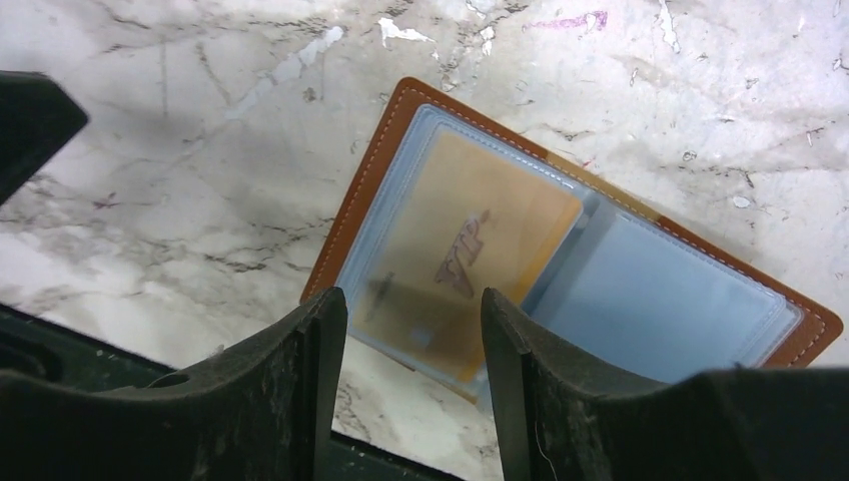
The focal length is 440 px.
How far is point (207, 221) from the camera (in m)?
0.190
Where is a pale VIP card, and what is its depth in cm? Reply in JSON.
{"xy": [488, 215], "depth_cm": 15.8}
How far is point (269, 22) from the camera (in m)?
0.160
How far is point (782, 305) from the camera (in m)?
0.149
